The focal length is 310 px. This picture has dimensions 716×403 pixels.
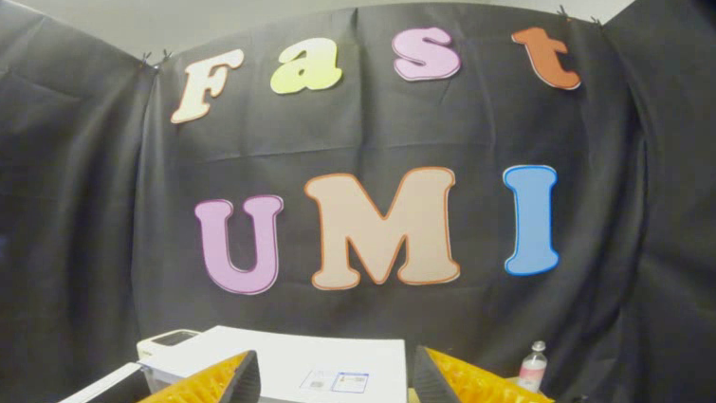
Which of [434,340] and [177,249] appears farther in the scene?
[177,249]

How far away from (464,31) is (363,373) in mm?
1008

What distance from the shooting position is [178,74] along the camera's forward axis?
0.904 meters

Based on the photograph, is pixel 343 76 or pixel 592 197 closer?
pixel 592 197

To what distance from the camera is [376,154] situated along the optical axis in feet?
2.452

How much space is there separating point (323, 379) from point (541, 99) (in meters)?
0.891

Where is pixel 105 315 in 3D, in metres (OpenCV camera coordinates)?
(-0.800, 0.394, 0.652)

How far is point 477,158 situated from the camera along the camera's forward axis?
27.73 inches

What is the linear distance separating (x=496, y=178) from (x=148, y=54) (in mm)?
1437

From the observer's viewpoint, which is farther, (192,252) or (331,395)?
(192,252)

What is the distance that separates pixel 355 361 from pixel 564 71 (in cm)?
101.0

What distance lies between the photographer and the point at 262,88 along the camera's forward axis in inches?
32.80

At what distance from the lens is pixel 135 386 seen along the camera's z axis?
279mm

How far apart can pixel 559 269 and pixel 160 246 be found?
3.753 ft

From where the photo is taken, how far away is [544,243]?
2.133ft

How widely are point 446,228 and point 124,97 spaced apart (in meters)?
1.195

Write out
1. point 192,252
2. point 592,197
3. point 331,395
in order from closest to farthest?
point 331,395 < point 592,197 < point 192,252

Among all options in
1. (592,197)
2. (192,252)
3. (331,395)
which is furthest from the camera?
(192,252)

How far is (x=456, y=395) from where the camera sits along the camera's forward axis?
88mm

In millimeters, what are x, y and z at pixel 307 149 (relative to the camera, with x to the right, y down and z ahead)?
(-129, -156, 779)

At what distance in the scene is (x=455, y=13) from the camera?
781 millimetres

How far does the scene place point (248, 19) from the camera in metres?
0.972

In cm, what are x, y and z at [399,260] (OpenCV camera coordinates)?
(10.0, 15.6, 70.0)
